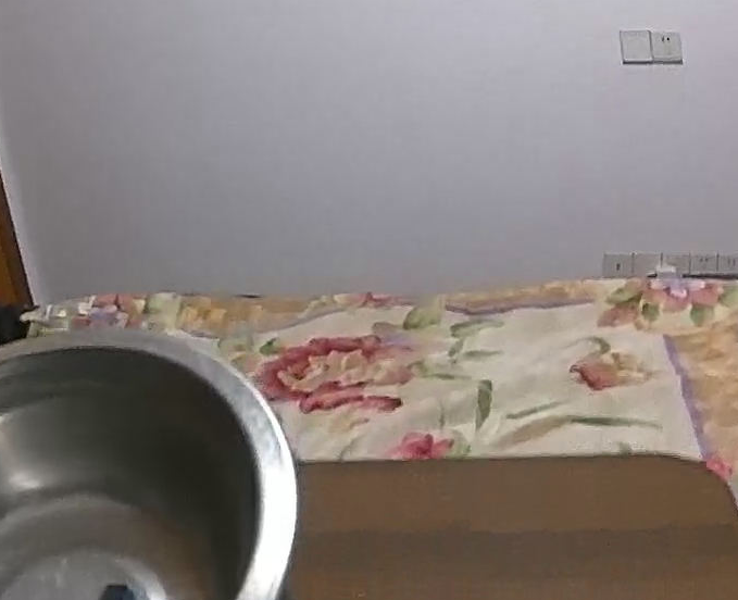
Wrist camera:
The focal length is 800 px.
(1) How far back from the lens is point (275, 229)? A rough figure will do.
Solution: about 225 cm
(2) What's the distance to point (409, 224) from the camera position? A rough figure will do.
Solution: about 219 cm
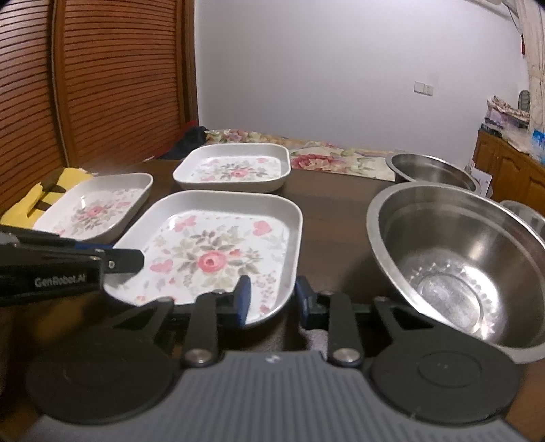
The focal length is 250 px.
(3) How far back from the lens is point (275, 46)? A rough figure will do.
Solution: about 164 cm
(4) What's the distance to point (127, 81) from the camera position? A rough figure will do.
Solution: about 72 cm
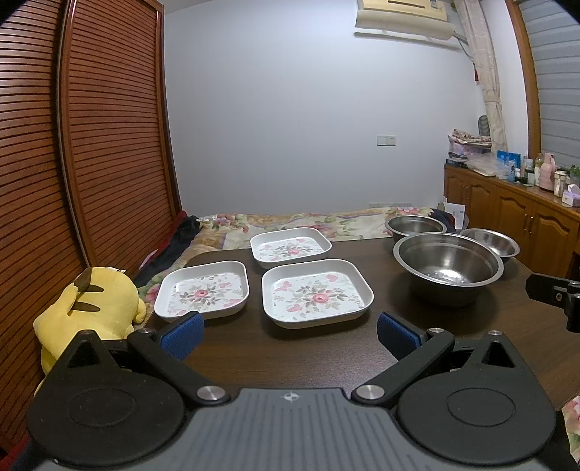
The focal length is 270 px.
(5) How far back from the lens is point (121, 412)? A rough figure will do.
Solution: about 4 cm
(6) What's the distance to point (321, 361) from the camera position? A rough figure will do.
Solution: about 28 cm
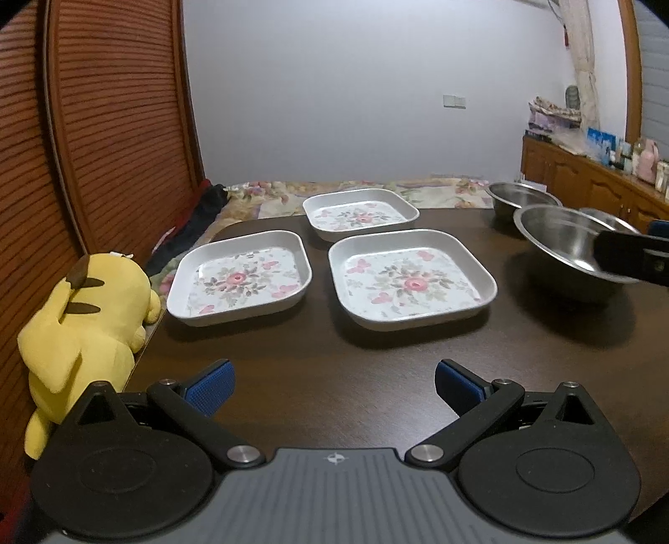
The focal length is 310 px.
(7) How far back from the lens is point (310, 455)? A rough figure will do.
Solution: about 6 cm
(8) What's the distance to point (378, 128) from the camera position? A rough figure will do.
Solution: about 190 cm
